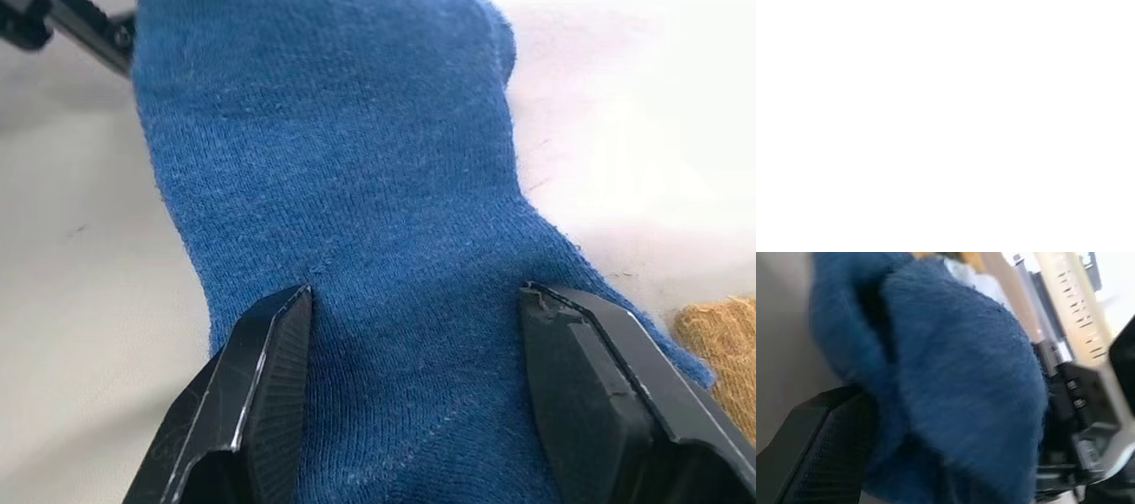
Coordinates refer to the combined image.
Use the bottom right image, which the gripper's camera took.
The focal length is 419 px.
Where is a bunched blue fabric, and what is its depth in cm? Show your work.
Pixel: (946, 394)
Edges: (857, 385), (1023, 328)
Size in the image = √((1023 - 857)² + (385 - 328)²) = 176 px
Actual size ≈ 4.0 cm
Distance from the camera = focal length · actual size / size in the image = 419 · 4.0 / 176 = 9.5 cm
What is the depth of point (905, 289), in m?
0.093
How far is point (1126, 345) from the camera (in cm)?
18.9
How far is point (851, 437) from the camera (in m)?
0.086
